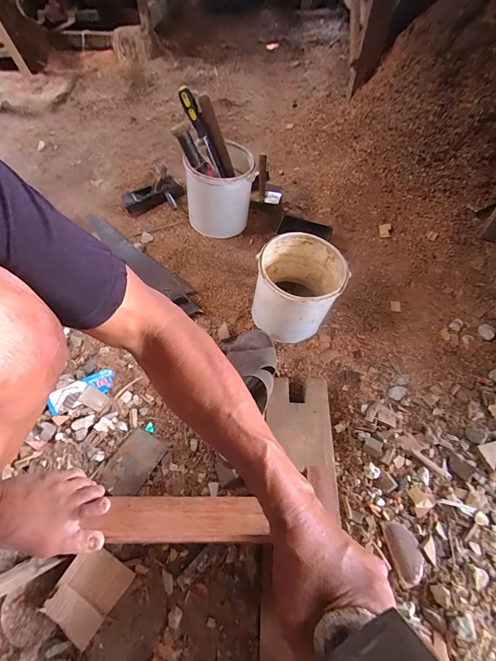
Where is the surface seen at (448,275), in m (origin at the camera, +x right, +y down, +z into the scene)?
(0.549, -0.152, 0.877)

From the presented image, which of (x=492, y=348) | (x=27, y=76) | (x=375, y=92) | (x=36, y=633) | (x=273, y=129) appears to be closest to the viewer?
(x=36, y=633)

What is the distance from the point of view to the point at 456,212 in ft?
2.993

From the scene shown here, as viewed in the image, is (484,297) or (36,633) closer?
(36,633)

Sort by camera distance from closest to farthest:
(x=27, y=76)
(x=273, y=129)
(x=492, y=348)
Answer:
1. (x=492, y=348)
2. (x=273, y=129)
3. (x=27, y=76)

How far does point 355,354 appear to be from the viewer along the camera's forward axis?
76.4cm

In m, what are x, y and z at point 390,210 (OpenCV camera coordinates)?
(0.425, -0.357, 0.956)

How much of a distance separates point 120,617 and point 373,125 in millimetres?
1387

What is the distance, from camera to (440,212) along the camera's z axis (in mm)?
922

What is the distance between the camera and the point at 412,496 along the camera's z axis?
1.921 ft

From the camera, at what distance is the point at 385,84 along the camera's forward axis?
1021mm

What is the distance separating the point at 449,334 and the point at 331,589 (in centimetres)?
71.8

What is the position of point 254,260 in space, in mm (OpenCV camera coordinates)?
(17, -194, 885)

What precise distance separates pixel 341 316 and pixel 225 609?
0.632 m

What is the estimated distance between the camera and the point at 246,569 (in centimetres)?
51.2

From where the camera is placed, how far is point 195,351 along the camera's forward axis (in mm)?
317

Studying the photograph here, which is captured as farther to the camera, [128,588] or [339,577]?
[128,588]

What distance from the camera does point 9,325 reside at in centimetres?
19.0

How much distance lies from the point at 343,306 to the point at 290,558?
66.4 centimetres

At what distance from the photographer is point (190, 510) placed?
0.454 m

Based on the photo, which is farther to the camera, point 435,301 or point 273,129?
point 273,129

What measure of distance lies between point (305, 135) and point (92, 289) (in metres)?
1.236

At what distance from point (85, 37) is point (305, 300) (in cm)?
199.4
